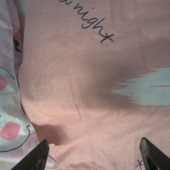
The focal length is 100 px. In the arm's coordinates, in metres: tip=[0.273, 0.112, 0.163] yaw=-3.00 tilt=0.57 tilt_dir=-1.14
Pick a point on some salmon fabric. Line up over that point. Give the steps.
Salmon fabric: pixel (87, 88)
Spot straight below the gripper: (98, 120)
Gap right in the image ≈ -0.016 m
Gap up in the image ≈ 0.052 m
Image right, in the arm's axes = (cos(yaw), sin(yaw)) = (cos(-3.00), sin(-3.00)) = (-0.990, -0.141)
Image up, in the arm's axes = (-sin(yaw), cos(yaw)) = (0.141, -0.990)
Move = gap right * image right + gap up * image up = -0.016 * (-0.990, -0.141) + 0.052 * (0.141, -0.990) = (0.023, -0.049) m
New position = tip + move = (0.273, 0.112) + (0.023, -0.049) = (0.296, 0.063) m
Length of the move = sqrt(0.023^2 + (-0.049)^2) = 0.054 m
Lined up to begin with (within 0.02 m)? 0.054 >= 0.02, so no
